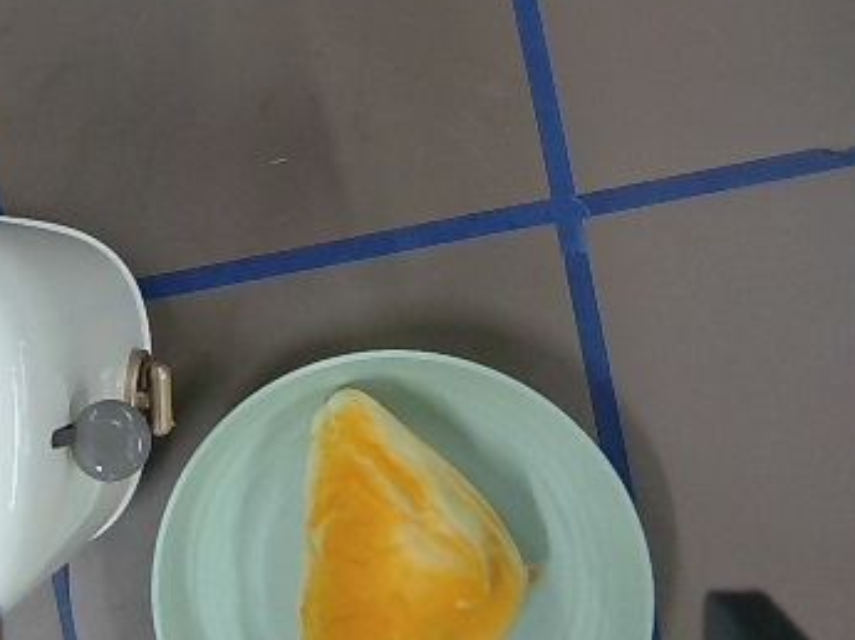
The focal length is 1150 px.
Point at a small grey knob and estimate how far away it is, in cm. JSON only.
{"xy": [110, 435], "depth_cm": 34.8}
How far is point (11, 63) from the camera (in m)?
0.496
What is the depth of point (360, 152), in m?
0.483
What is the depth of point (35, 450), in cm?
33.2
